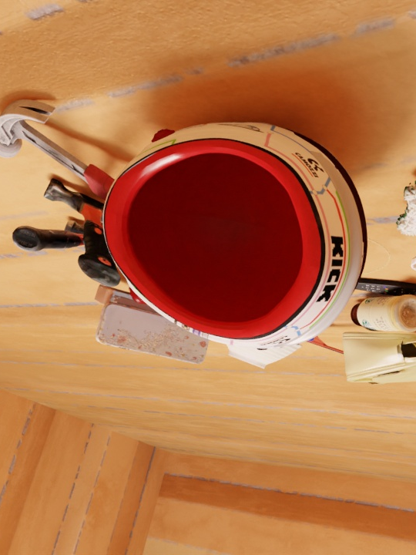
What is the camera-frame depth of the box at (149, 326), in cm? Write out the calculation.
Opposite edges: (100, 315), (207, 342)
True size across the view ≈ 20.8 cm
Size in pixels = sqrt((207 - 100)^2 + (342 - 315)^2) = 110 px
Focal length ≈ 710 px
Distance = focal length * true size / size in pixels = 710 * 20.8 / 110 = 134.3 cm
